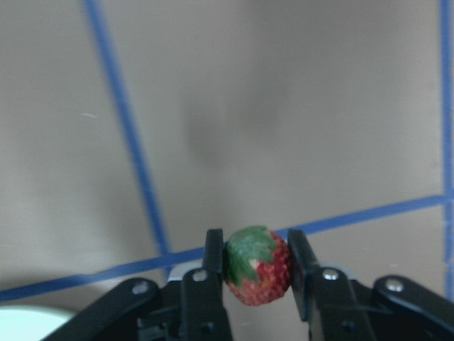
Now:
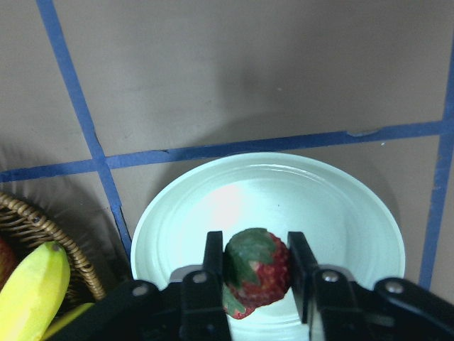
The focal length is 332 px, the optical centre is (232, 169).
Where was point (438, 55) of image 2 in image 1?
[98, 213]
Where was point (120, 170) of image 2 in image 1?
out of view
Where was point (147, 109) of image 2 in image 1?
out of view
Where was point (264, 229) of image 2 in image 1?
moved
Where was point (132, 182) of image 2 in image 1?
out of view
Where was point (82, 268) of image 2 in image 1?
out of view
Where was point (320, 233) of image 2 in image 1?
out of view
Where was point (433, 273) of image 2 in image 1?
out of view
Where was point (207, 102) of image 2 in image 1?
out of view
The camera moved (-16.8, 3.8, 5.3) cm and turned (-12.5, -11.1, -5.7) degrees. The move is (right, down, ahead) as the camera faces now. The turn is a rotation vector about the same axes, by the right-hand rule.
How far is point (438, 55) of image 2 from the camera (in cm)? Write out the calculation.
In image 1: (98, 213)
Lens distortion: small
With the camera's turn undone = (98, 213) rotated by (12.5, 11.1, 5.7) degrees = (168, 130)
Parallax in x = 168 − 438 = -270 px
Pixels from centre = 168 − 232 = -64 px
Depth = (focal length × move right − pixels from centre × move ahead) / parallax = (332 × (-16.8) − (-64) × 5.3) / (-270) = (-5577.6 − (-339.2)) / (-270) = -5238.4 / (-270) = 19.4 cm
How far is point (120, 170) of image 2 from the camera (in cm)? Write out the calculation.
In image 1: out of view, so can't triangulate
Depth ≈ 24.3 cm
